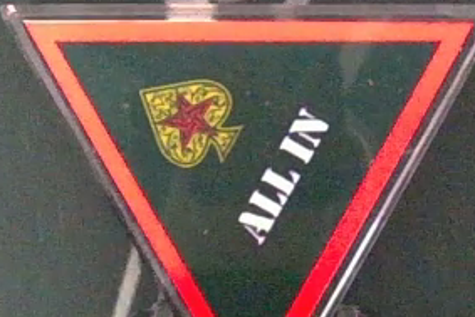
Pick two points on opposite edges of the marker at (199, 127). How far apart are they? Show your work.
Actual size ≈ 5.8 cm
Opposite edges: (4, 18), (381, 229)
Size in pixels = √((381 - 4)² + (229 - 18)²) = 432 px
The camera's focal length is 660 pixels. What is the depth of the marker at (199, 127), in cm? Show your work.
Depth = focal length · actual size / size in pixels = 660 · 5.8 / 432 = 8.9 cm
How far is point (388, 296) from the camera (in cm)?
9.7
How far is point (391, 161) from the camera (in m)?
0.089
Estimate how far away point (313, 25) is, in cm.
8.7
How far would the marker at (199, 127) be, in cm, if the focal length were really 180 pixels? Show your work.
Depth = focal length · actual size / size in pixels = 180 · 5.8 / 432 = 2.4 cm
